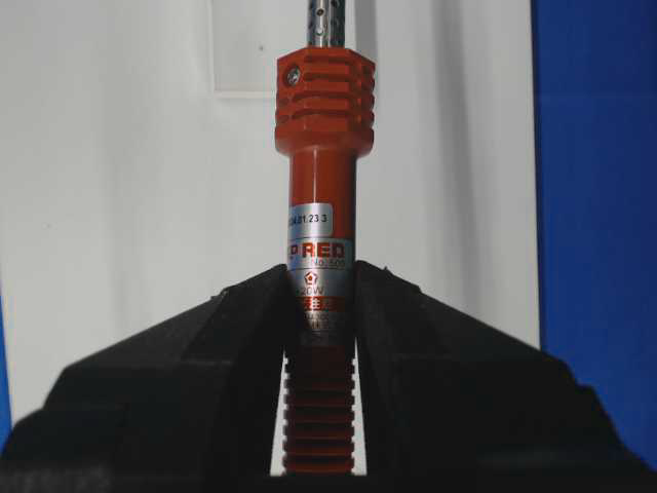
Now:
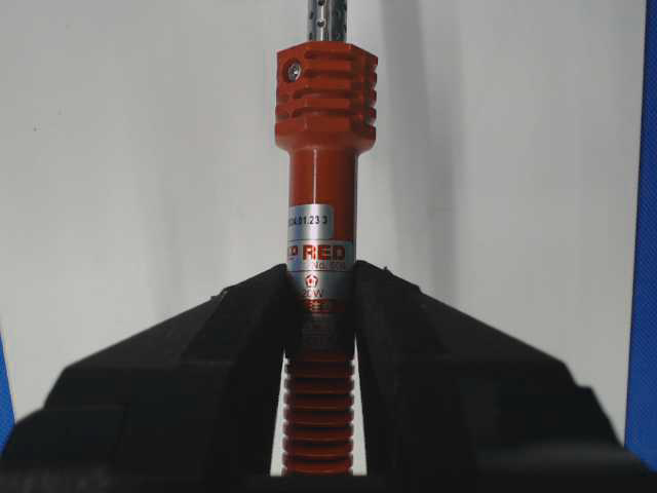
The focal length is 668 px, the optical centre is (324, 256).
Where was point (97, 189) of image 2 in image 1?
[99, 275]
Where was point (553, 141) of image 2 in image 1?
[471, 237]
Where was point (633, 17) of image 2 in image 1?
[530, 142]
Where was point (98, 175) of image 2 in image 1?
[100, 263]
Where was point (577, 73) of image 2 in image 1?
[487, 184]
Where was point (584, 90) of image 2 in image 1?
[494, 198]
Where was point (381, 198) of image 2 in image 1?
hidden
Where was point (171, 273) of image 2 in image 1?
hidden
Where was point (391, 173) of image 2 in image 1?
hidden
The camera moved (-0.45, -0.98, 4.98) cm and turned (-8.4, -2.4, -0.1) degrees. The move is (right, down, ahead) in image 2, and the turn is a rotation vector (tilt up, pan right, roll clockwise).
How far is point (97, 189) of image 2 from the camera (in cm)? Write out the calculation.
In image 1: (99, 275)
Lens distortion: small
With the camera's turn undone = (99, 275) rotated by (8.4, 2.4, 0.1) degrees = (128, 177)
Disparity in x = 128 − 97 = 31 px
Pixels from centre = 128 − 324 = -196 px
Depth = (focal length × move right − pixels from centre × move ahead) ÷ disparity = (668 × (-0.45) − (-196) × 4.98) ÷ 31 = (-300.6 − (-976.08)) ÷ 31 = 675.48 ÷ 31 = 21.8 cm
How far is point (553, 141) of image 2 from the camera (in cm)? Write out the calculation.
In image 1: (471, 237)
Lens distortion: small
With the camera's turn undone = (471, 237) rotated by (8.4, 2.4, 0.1) degrees = (503, 137)
Disparity in x = 503 − 553 = -50 px
Pixels from centre = 503 − 324 = 179 px
Depth = (focal length × move right − pixels from centre × move ahead) ÷ disparity = (668 × (-0.45) − 179 × 4.98) ÷ (-50) = (-300.6 − 891.42) ÷ (-50) = -1192.02 ÷ (-50) = 23.8 cm
